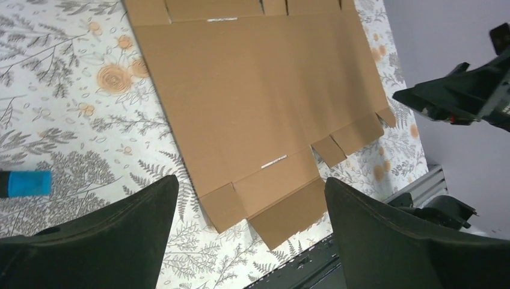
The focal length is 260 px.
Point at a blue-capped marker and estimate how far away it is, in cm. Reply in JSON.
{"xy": [21, 183], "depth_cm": 26.0}
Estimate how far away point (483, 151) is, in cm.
68.1
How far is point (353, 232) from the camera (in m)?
0.106
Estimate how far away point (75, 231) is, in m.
0.071
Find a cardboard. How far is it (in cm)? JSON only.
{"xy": [263, 68], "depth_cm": 46.2}
